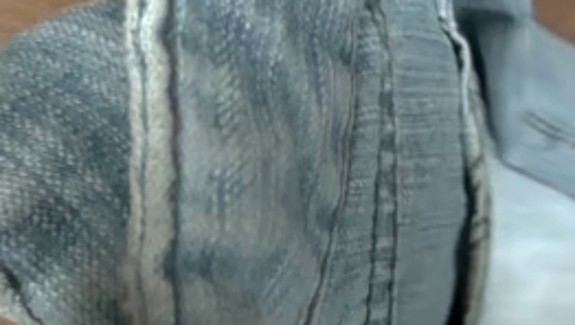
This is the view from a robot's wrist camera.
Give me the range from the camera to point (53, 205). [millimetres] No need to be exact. 88
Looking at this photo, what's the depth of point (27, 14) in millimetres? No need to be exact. 234
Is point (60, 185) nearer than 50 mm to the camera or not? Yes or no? no
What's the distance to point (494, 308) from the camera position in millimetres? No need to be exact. 294
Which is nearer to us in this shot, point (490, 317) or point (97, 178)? point (97, 178)
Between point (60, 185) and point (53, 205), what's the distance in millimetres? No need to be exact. 3
